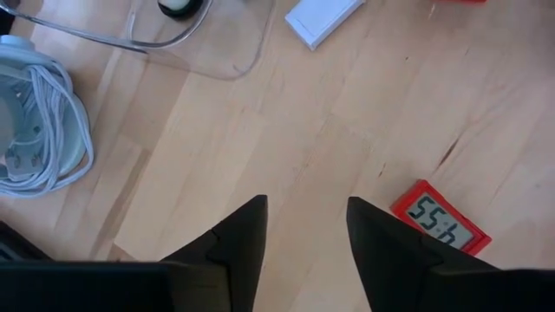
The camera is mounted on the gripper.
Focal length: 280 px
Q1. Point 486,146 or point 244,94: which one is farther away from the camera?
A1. Point 244,94, I'd say.

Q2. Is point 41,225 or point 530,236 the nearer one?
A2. Closer: point 530,236

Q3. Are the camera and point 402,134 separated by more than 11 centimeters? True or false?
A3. true

